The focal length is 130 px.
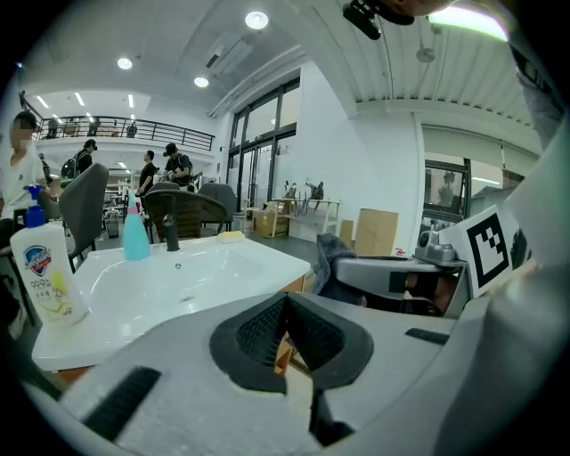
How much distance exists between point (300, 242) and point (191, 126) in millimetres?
6256

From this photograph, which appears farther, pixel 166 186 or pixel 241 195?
pixel 241 195

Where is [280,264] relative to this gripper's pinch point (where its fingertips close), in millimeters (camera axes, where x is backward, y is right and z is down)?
(-274, -18, 60)

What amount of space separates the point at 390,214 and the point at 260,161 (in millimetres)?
3585

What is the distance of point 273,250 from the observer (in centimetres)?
48.8

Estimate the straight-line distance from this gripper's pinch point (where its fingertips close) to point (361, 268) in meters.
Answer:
0.073

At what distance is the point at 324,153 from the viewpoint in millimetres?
2336

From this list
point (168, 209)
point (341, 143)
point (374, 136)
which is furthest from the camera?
point (341, 143)

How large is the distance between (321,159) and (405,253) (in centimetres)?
219.6

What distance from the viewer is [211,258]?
0.410 meters

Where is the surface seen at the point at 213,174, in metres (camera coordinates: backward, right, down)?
(-4.976, -2.935, -2.155)

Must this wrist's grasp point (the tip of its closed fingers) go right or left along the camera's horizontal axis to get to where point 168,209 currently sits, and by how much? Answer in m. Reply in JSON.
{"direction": "left", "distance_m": 0.369}

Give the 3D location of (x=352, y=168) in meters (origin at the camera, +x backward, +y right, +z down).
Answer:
(-2.068, 1.160, -0.989)

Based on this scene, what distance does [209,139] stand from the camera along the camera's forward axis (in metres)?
4.843

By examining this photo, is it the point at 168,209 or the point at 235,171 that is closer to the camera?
the point at 168,209

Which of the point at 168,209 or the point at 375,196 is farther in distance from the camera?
the point at 375,196

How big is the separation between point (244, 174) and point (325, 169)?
9.677ft

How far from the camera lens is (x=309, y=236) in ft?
8.202

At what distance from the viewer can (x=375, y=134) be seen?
1.746 metres

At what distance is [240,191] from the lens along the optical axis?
4438mm

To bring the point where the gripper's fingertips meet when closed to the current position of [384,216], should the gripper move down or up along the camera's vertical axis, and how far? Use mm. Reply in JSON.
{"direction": "up", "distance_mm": 199}

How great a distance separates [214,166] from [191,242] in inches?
226.88

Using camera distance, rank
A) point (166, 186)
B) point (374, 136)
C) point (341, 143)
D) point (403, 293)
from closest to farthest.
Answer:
point (403, 293) < point (166, 186) < point (374, 136) < point (341, 143)

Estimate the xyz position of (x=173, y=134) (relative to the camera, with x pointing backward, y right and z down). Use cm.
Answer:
(-368.2, -428.7, -356.3)

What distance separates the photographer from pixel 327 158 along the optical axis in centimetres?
231.3

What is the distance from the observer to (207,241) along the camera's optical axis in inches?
19.34

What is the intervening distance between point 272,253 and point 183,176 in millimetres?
2336
